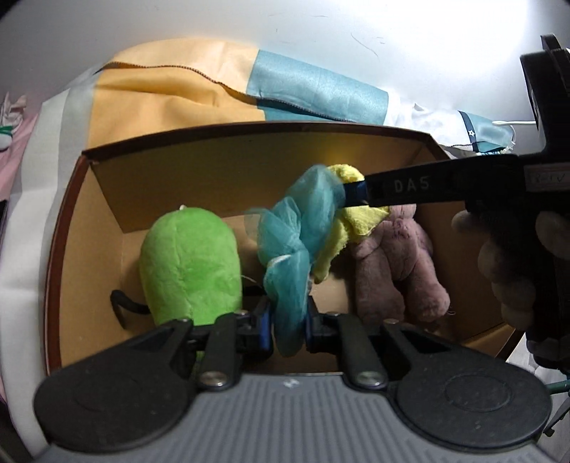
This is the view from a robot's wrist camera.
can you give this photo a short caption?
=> a black robot gripper reaching over a box of colourful soft toys.
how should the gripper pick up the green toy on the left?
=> close gently around its soft body and lift it straight up so it clears the sides of the box.
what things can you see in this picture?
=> an open brown box with several soft toys in it, a striped cloth behind it, and black gripper parts in front.
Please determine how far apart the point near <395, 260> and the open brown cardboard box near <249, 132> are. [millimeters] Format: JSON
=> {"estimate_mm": 168}
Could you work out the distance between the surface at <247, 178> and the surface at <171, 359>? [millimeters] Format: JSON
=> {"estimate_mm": 184}
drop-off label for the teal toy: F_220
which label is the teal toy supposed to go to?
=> F_220
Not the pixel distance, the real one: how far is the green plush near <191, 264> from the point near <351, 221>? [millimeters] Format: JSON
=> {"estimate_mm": 117}
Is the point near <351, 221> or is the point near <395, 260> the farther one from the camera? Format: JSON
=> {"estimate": "point near <395, 260>"}
